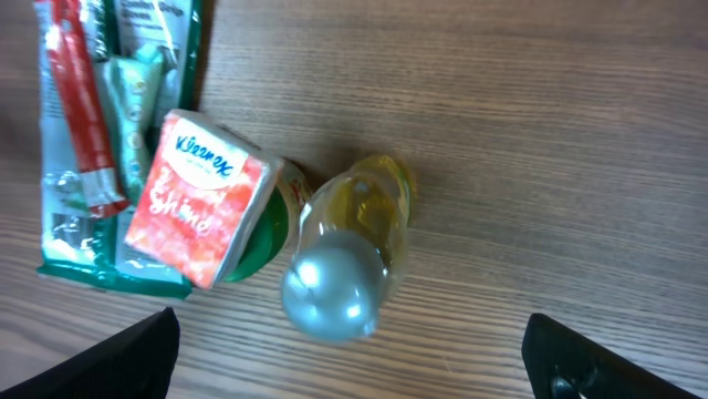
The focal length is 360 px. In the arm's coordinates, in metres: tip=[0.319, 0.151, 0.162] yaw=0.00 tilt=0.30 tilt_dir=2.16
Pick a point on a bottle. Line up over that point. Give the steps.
Bottle: at (345, 272)
Going straight down, the gripper lands at: (355, 311)
Gap right in the image ≈ -0.003 m
Gap up in the image ≈ 0.012 m
Image right, in the arm's axes = (cos(yaw), sin(yaw)) = (cos(0.00), sin(0.00)) = (1.000, 0.000)
Image up, in the arm's axes = (-sin(yaw), cos(yaw)) = (0.000, 1.000)
Move = gap right × image right + gap up × image up = -0.003 × (1.000, 0.000) + 0.012 × (0.000, 1.000) = (-0.003, 0.012) m
New position = tip + move = (0.319, 0.151) + (-0.003, 0.012) = (0.316, 0.163) m
Distance to move = √((-0.003)² + 0.012²) = 0.012 m
Lined up before moving (within 0.02 m)? 0.012 < 0.02, so yes
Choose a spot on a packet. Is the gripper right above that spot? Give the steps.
Packet: at (212, 177)
Going straight down, the gripper lands at: (355, 311)
Gap right in the image ≈ -0.075 m
Gap up in the image ≈ 0.030 m
Image right, in the arm's axes = (cos(yaw), sin(yaw)) = (cos(0.00), sin(0.00)) = (1.000, 0.000)
Image up, in the arm's axes = (-sin(yaw), cos(yaw)) = (0.000, 1.000)
Move = gap right × image right + gap up × image up = -0.075 × (1.000, 0.000) + 0.030 × (0.000, 1.000) = (-0.075, 0.030) m
New position = tip + move = (0.319, 0.151) + (-0.075, 0.030) = (0.244, 0.181) m
Distance to move = √((-0.075)² + 0.030²) = 0.081 m
Lined up (within 0.02 m)? 0.081 ≥ 0.02, so no
